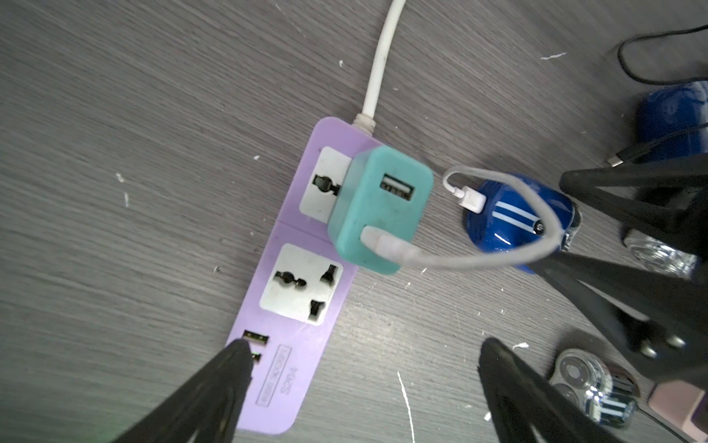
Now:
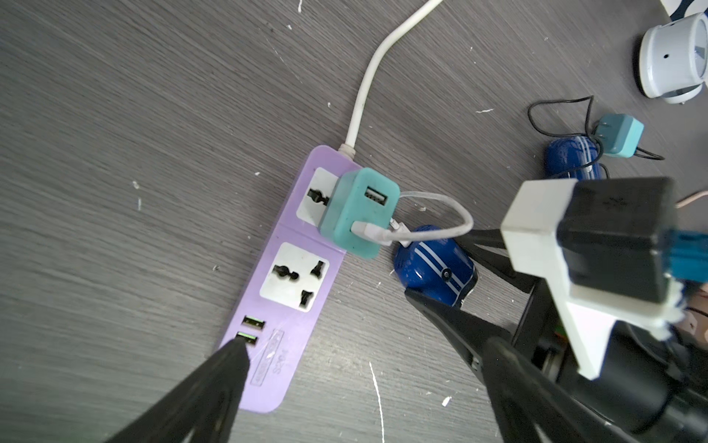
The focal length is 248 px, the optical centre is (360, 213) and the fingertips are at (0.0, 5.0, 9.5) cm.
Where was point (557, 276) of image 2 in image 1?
out of view
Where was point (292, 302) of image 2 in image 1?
[299, 314]
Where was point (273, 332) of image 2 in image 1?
[279, 348]
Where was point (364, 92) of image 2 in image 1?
[385, 42]
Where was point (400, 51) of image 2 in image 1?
out of view
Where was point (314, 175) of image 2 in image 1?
[320, 157]
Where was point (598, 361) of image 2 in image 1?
out of view
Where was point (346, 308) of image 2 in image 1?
[368, 312]
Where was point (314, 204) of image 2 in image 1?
[322, 195]
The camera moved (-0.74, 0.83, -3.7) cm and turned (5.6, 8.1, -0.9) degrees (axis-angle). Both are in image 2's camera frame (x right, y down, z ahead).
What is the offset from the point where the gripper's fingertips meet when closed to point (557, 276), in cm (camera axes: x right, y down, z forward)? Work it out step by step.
Same point in image 1: out of view, so can't triangulate
Depth by eye: about 9.9 cm
Right of the camera = (x - centre x) * depth / focal length = (557 - 360) * 9.9 / 248 = 7.9 cm
Down from the camera = (y - centre y) * depth / focal length = (276 - 213) * 9.9 / 248 = 2.5 cm
From the fingertips = (right, down, depth) - fingertips = (7.9, 2.5, 9.9) - (0.0, 5.0, 9.5) = (7.9, -2.5, 0.4) cm
Between the fingers? no
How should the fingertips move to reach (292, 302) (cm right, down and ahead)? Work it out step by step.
Same point in image 1: (299, 314)
Lens distortion: small
With the camera's turn undone = (299, 314) rotated by (-5.6, -8.1, 0.9) degrees = (254, 348)
Disparity in y = 348 - 302 = 46 px
Pixels from centre = 348 - 213 = 135 px
Depth = (focal length * move down - pixels from centre * move ahead) / disparity = (248 * 0.83 - 135 * (-3.7)) / 46 = (205.84 - (-499.5)) / 46 = 705.34 / 46 = 15.3 cm
Right of the camera: about -4.2 cm
Down from the camera: about 5.1 cm
From the fingertips = (right, down, depth) - fingertips = (-4.2, 5.1, 15.3) - (0.0, 5.0, 9.5) = (-4.2, 0.1, 5.8) cm
Between the fingers? no
